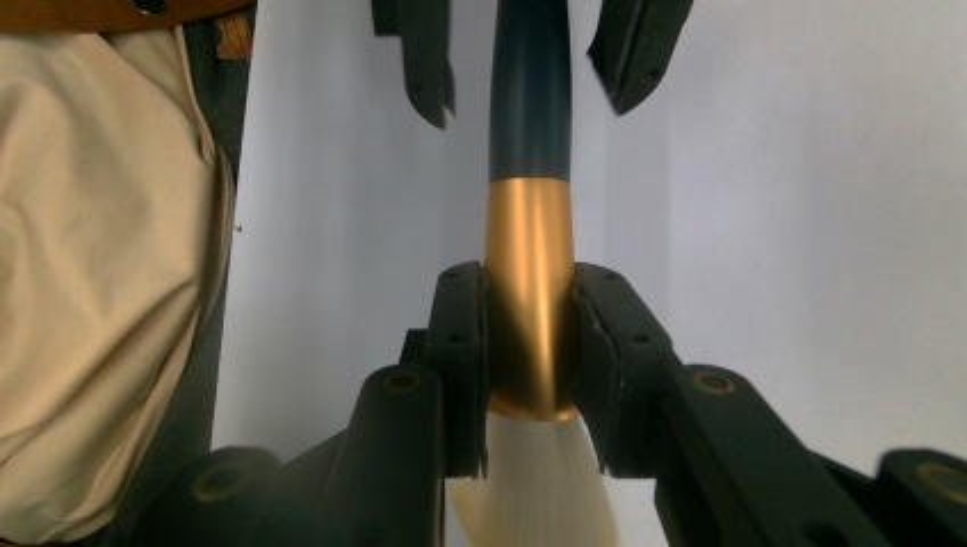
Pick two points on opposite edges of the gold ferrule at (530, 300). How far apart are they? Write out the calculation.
Physical size ≈ 3.9 cm
Edge pixels: (525, 178), (535, 417)
Apparent size = √((535 − 525)² + (417 − 178)²) = 239 px
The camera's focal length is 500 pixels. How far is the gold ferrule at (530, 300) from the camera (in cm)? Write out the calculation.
Depth = focal length × physical size / apparent size = 500 × 3.9 / 239 = 8.2 cm
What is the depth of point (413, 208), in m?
0.165
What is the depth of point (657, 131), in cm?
16.2
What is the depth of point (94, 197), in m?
0.218
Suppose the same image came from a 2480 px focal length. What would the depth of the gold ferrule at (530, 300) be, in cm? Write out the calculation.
Depth = focal length × physical size / apparent size = 2480 × 3.9 / 239 = 40.5 cm
